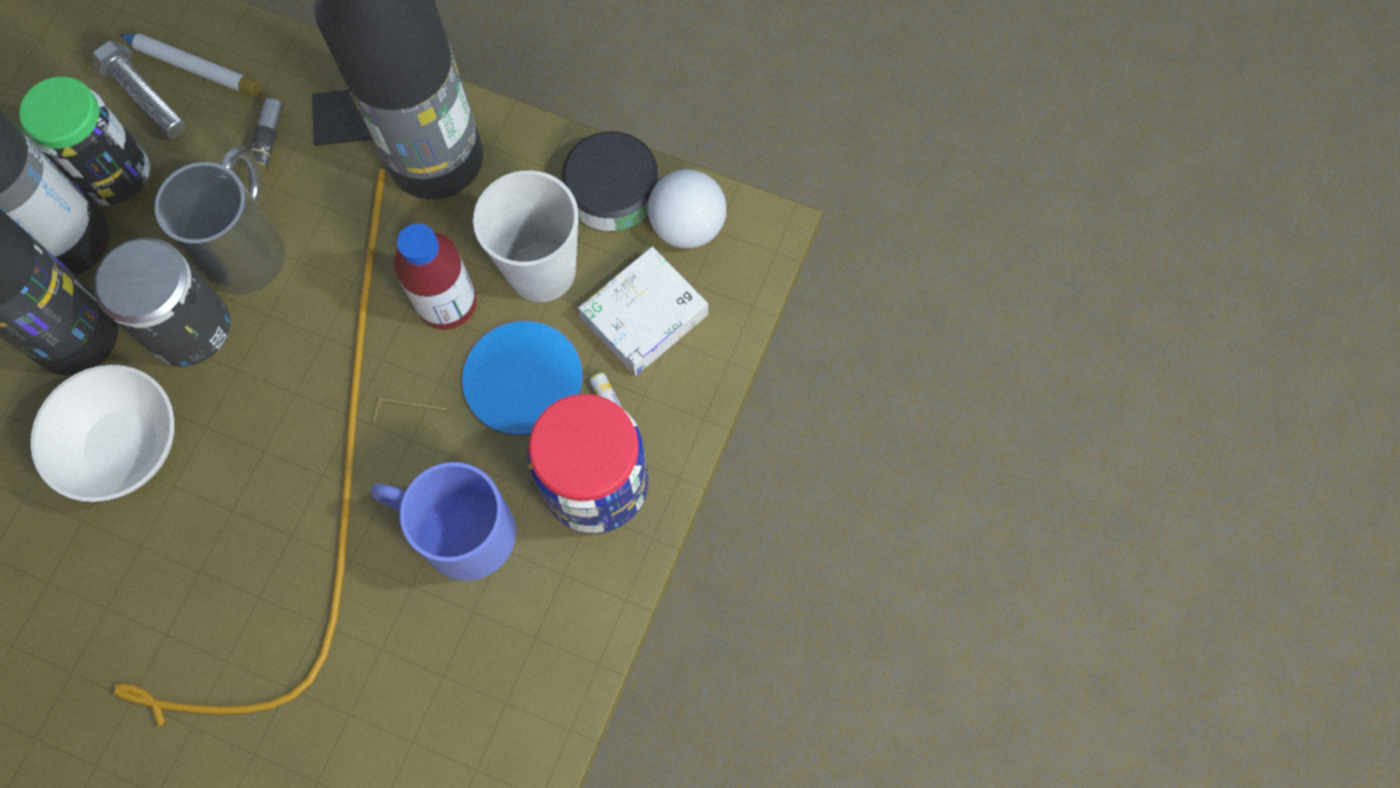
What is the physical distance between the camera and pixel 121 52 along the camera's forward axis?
123.7 centimetres

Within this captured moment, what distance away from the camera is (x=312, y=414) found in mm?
1149

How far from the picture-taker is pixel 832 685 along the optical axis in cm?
170.9

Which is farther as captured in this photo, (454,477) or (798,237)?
(798,237)

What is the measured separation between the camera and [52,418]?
3.679ft

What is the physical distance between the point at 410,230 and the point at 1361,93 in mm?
1527

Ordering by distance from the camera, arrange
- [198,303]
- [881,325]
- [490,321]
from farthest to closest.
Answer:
[881,325]
[490,321]
[198,303]

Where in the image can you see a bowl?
[102,433]

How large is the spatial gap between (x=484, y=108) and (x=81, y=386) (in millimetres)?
424

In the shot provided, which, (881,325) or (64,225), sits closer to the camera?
(64,225)

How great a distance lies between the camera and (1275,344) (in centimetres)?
184.7

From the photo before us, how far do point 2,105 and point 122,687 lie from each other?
56.1 cm

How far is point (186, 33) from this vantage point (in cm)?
127.1

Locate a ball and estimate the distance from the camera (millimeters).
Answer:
(687,208), 1136 millimeters

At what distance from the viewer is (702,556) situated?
5.785 ft

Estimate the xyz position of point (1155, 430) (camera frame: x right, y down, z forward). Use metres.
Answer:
(0.610, 0.049, 1.811)

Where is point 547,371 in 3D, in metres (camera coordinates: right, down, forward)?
(-0.130, -0.019, 1.155)

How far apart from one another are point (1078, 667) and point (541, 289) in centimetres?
94.3

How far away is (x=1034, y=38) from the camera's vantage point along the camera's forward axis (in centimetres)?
200.5
